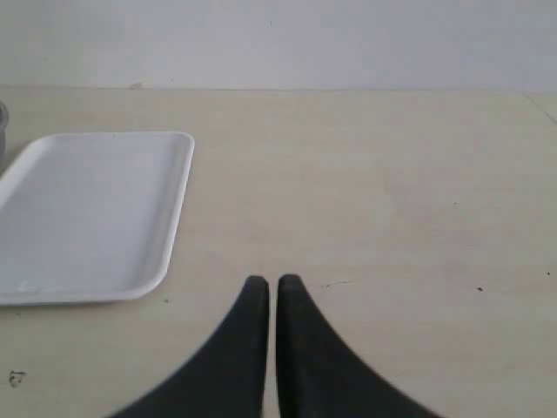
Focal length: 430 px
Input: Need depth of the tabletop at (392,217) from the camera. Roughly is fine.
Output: That's 40 cm.
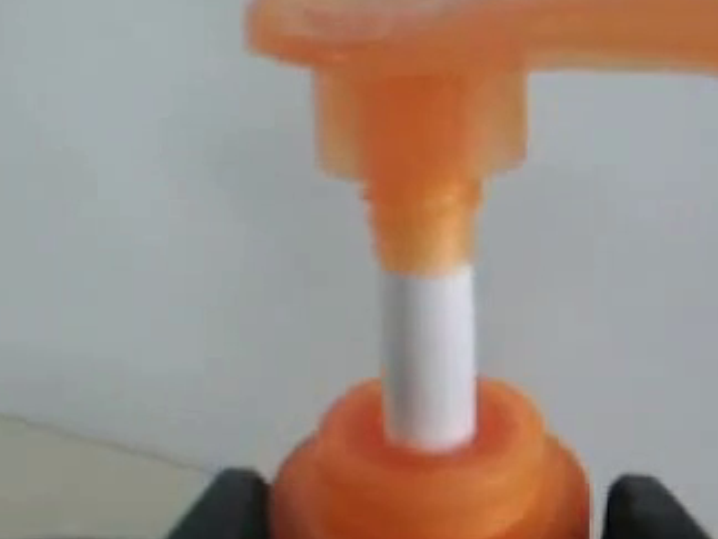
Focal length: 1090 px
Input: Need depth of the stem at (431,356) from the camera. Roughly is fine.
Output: That's 10 cm.
